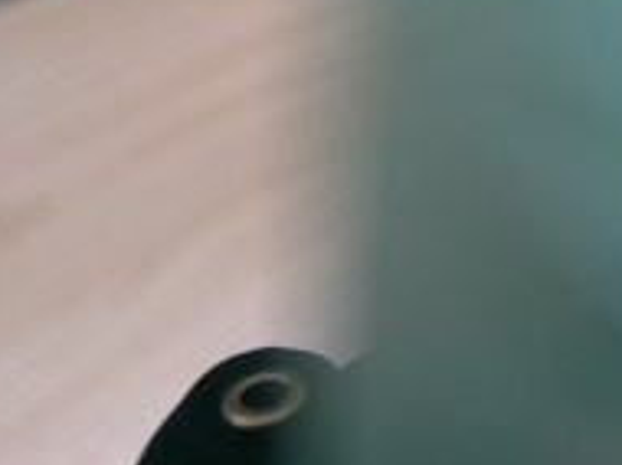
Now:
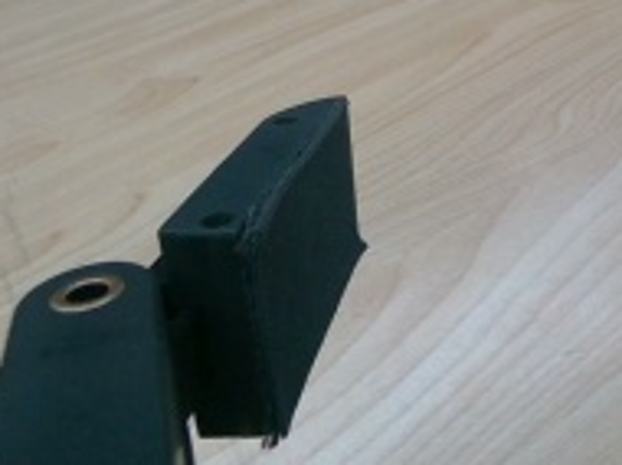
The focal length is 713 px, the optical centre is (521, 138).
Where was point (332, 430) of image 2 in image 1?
out of view
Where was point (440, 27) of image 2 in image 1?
[341, 110]
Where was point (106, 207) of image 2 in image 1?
out of view
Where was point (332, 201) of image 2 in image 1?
on the gripper
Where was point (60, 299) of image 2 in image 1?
on the gripper
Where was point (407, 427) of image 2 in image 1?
out of view
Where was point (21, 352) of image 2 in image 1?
on the gripper
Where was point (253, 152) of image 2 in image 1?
on the gripper
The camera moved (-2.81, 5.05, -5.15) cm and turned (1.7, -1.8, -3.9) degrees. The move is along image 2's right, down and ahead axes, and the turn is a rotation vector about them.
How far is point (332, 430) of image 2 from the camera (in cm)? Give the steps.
Match in image 1: out of view, so can't triangulate
Depth ≈ 22.0 cm
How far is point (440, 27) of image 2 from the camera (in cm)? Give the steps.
Match in image 1: (341, 110)
Lens distortion: small
With the camera's turn undone = (341, 110) rotated by (-1.7, 1.8, 3.9) degrees = (366, 120)
Parallax in y = 120 − 27 = 93 px
Pixels from centre = 120 − 138 = -18 px
Depth = (focal length × move down − pixels from centre × move ahead) ÷ parallax = (713 × 5.05 − (-18) × (-5.15)) ÷ 93 = (3600.65 − 92.7) ÷ 93 = 3507.95 ÷ 93 = 37.7 cm
